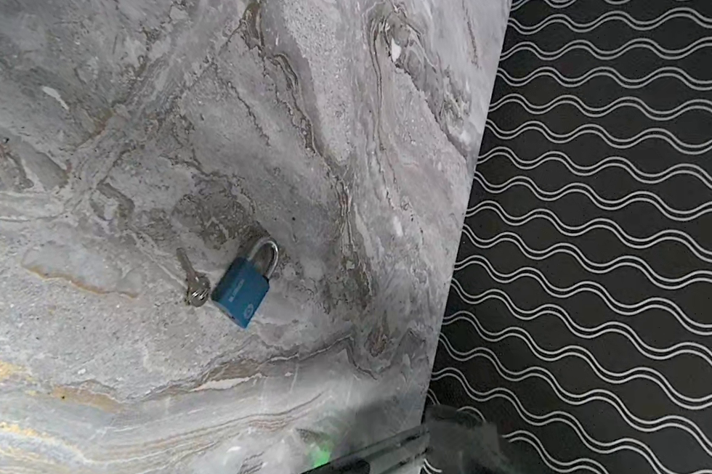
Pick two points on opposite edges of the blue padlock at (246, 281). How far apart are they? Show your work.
Real size ~ 6.4 cm
Edges: (227, 314), (272, 239)
Apparent size = sqrt((272 - 227)**2 + (314 - 239)**2) = 87 px
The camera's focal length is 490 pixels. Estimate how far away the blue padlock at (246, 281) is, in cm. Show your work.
Distance = focal length * real size / apparent size = 490 * 6.4 / 87 = 36.0 cm
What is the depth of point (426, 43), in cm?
53.7
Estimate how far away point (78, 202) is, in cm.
25.4
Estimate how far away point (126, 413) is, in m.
0.296
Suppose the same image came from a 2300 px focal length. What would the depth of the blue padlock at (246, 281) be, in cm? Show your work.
Distance = focal length * real size / apparent size = 2300 * 6.4 / 87 = 169.2 cm
